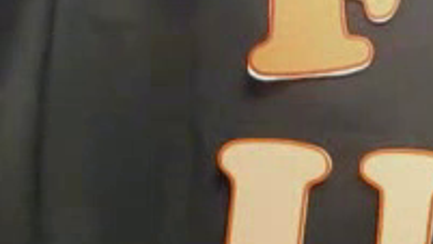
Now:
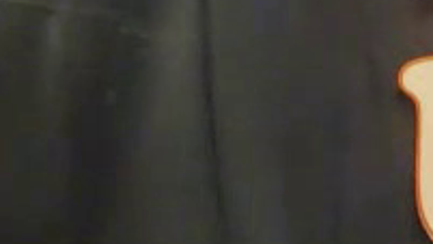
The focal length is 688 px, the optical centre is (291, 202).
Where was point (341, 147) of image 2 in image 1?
[161, 215]
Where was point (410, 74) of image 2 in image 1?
[229, 154]
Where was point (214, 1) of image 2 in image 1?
[55, 59]
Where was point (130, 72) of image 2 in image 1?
out of view
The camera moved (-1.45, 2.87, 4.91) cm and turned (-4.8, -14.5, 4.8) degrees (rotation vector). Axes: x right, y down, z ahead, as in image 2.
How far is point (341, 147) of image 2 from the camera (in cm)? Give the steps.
Match in image 1: (161, 215)
Lens distortion: too large to triangulate
Estimated depth ≈ 95.2 cm
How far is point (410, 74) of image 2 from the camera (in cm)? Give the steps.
Match in image 1: (229, 154)
Lens distortion: too large to triangulate
Estimated depth ≈ 89.3 cm
